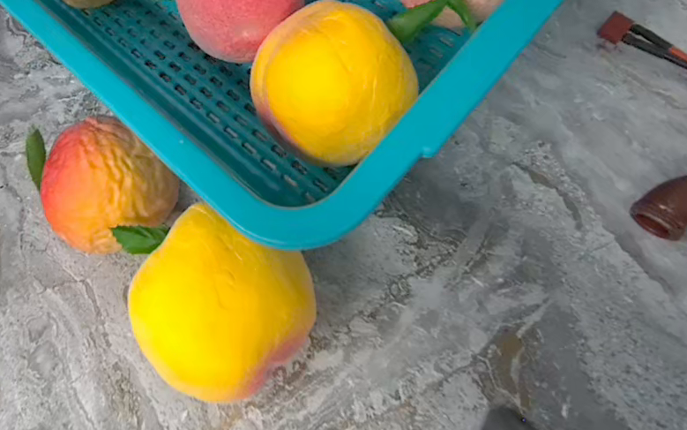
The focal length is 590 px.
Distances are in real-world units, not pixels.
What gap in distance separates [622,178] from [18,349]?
315mm

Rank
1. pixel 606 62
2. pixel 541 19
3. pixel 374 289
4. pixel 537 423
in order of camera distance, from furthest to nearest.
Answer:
pixel 606 62, pixel 374 289, pixel 537 423, pixel 541 19

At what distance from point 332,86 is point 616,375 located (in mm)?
161

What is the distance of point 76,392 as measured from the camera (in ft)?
0.973

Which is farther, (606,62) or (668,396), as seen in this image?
(606,62)

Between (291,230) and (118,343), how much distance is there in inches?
5.85

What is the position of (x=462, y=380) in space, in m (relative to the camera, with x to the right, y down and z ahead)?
(0.047, 0.064, 0.296)

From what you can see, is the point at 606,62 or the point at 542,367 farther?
the point at 606,62

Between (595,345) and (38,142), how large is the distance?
0.882 feet

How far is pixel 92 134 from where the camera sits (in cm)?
27.5

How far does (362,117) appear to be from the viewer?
268mm

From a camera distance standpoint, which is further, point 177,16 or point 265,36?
point 177,16

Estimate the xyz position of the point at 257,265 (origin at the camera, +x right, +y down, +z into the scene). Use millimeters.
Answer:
(-36, 18, 245)

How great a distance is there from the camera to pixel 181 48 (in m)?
0.365

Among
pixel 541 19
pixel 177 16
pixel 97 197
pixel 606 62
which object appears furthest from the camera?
pixel 177 16

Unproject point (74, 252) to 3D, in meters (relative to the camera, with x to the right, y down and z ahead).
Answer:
(-0.155, 0.022, 0.323)

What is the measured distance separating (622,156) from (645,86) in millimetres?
40

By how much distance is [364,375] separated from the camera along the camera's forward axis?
297 mm

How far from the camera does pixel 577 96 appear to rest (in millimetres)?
340

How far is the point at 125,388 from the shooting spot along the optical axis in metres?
0.297

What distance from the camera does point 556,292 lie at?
12.10 inches

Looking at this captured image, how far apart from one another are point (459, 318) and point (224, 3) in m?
0.180

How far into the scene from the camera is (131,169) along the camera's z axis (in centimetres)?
27.8
